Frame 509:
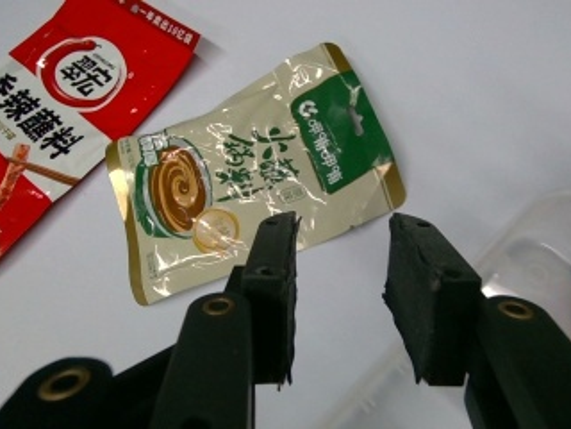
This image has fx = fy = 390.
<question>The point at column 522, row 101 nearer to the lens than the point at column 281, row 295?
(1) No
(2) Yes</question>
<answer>(1)</answer>
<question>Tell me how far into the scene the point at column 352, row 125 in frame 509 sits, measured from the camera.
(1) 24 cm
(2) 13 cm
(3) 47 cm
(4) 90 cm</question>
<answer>(1)</answer>
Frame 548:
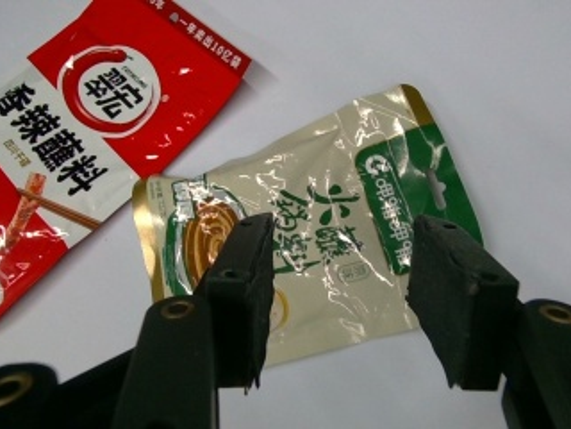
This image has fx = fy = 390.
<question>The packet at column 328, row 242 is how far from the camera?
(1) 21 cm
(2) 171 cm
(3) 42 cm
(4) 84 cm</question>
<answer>(1)</answer>
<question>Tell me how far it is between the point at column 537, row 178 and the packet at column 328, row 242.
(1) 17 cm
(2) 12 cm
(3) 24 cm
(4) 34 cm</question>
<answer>(2)</answer>
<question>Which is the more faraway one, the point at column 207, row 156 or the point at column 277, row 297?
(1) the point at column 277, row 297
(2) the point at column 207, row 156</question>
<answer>(2)</answer>
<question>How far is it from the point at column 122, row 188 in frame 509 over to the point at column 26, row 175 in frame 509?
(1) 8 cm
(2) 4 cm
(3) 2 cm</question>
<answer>(1)</answer>
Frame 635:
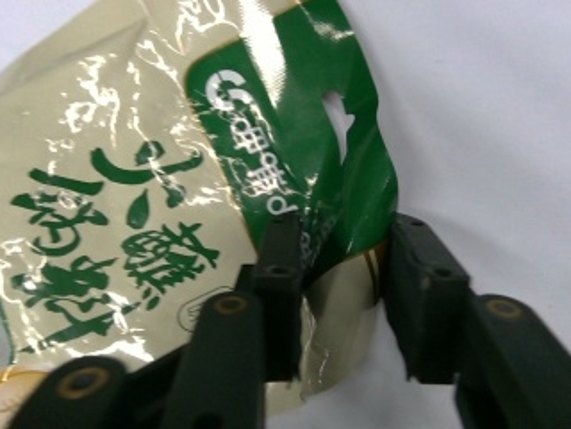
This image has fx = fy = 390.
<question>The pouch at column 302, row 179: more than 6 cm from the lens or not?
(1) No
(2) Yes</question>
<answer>(2)</answer>
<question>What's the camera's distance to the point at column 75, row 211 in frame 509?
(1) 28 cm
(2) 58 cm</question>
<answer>(1)</answer>
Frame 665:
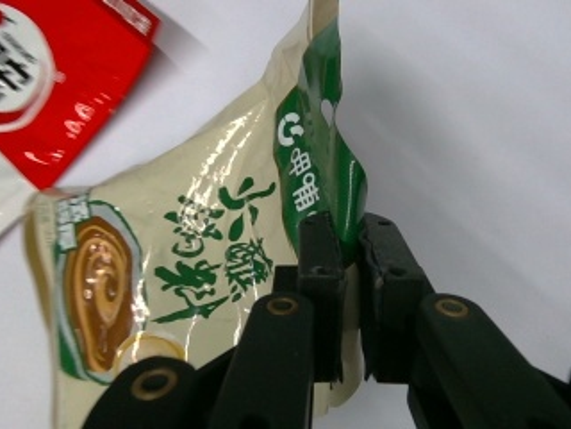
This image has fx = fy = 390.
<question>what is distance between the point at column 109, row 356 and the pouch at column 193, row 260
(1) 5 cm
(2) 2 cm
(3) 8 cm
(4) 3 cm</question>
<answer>(1)</answer>
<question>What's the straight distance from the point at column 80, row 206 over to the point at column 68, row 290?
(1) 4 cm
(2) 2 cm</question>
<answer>(1)</answer>
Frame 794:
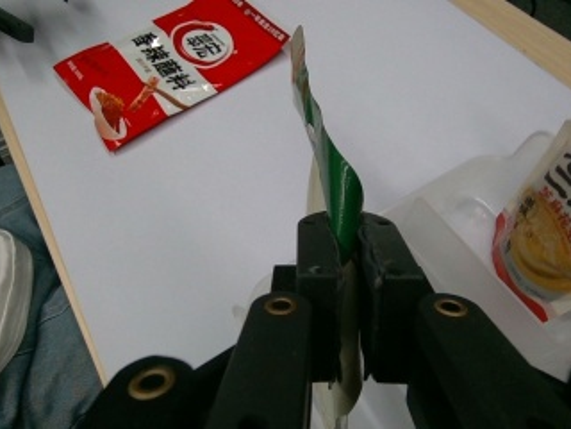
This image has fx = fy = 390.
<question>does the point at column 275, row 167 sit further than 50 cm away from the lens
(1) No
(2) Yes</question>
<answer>(1)</answer>
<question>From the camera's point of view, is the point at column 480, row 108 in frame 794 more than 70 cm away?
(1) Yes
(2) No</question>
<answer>(2)</answer>
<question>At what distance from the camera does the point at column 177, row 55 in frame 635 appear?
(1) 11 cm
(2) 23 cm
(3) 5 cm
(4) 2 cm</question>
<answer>(1)</answer>
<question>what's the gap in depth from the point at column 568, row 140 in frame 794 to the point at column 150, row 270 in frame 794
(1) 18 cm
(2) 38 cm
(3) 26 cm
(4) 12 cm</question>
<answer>(4)</answer>
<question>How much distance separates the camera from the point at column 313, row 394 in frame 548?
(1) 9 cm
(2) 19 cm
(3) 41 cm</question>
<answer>(2)</answer>
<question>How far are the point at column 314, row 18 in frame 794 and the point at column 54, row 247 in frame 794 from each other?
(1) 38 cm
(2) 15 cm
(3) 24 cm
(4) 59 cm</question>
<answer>(1)</answer>
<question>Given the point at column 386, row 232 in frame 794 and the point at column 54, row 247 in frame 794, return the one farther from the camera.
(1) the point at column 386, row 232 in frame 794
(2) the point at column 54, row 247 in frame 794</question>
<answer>(2)</answer>
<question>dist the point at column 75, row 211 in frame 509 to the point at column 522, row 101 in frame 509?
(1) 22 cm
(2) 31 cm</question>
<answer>(2)</answer>
